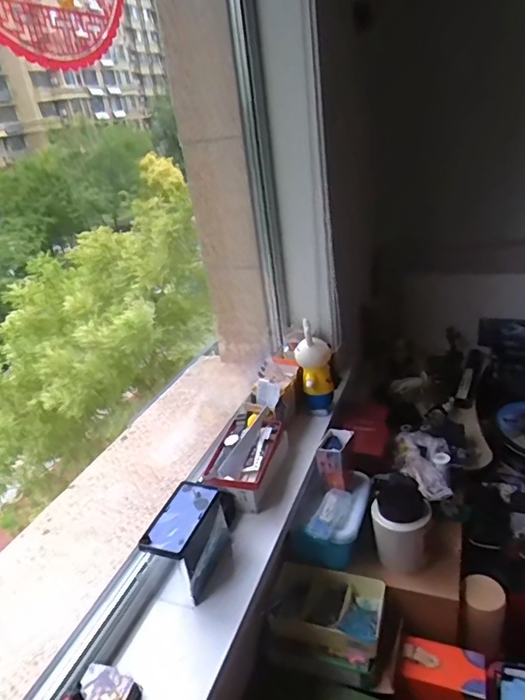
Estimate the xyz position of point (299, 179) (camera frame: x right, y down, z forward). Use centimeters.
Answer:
(8.4, -38.5, 111.6)

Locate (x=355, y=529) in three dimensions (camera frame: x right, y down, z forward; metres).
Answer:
(0.169, 0.327, 0.900)

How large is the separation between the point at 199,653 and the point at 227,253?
0.885 metres

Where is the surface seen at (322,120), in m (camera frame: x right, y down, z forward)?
(0.127, -0.489, 1.053)

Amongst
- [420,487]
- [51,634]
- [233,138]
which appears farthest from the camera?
[233,138]

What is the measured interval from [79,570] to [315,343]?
0.616 m

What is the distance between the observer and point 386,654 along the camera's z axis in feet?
2.854

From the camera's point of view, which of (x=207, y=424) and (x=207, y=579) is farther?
(x=207, y=424)

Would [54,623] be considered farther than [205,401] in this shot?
No

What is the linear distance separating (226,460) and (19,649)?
1.318ft

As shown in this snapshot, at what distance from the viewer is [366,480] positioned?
1021 mm

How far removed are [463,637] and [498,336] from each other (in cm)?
86.0

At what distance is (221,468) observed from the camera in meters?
0.858

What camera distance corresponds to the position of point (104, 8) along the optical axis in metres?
0.624

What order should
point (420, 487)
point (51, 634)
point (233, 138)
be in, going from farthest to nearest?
point (233, 138) > point (420, 487) > point (51, 634)

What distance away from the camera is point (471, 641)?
0.885 meters

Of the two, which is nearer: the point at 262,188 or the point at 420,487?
the point at 420,487

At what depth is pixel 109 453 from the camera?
1.127 m

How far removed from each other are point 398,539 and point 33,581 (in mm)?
629

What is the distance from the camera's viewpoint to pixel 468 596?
2.914ft

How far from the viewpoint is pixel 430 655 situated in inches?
34.04

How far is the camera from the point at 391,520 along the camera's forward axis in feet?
2.953

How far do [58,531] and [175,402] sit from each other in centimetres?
44.7
